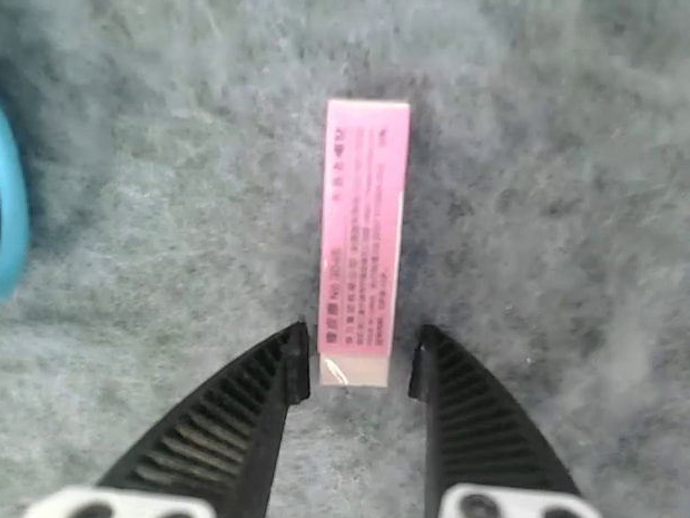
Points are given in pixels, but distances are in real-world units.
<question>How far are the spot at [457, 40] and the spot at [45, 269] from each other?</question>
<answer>106 millimetres.</answer>
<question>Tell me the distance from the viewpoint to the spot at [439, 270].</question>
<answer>116 millimetres.</answer>
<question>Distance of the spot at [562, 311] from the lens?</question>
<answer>116 millimetres.</answer>
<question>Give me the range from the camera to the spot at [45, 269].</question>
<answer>118 millimetres.</answer>
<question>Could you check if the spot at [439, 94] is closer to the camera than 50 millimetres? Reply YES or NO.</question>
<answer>NO.</answer>
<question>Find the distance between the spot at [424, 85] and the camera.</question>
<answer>107 millimetres.</answer>
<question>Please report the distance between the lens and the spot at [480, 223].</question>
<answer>113 millimetres.</answer>
